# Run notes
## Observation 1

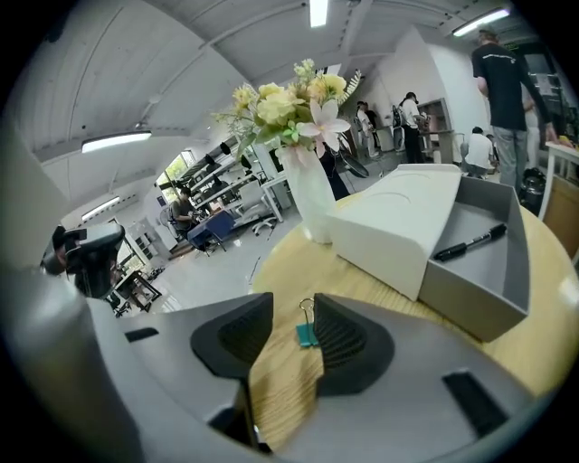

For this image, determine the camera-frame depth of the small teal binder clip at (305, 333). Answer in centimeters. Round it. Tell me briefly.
Approximately 12 cm.

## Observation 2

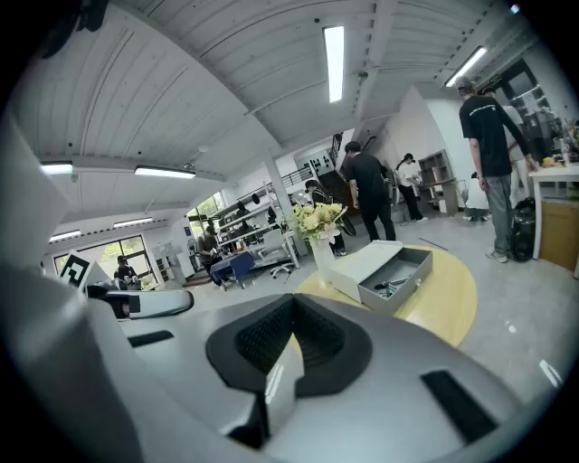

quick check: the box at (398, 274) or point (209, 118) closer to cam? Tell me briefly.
Closer: the box at (398, 274)

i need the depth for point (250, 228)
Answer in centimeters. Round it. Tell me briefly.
325 cm from the camera.

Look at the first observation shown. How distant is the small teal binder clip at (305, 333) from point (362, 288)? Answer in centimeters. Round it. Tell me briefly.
Just about 9 cm.

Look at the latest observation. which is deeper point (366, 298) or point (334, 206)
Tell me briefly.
Probably point (334, 206).

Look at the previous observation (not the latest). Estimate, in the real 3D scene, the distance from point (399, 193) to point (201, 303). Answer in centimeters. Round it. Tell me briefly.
It comes to 197 cm.

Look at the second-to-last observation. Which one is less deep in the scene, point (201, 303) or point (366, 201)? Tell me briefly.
Point (366, 201) is in front.

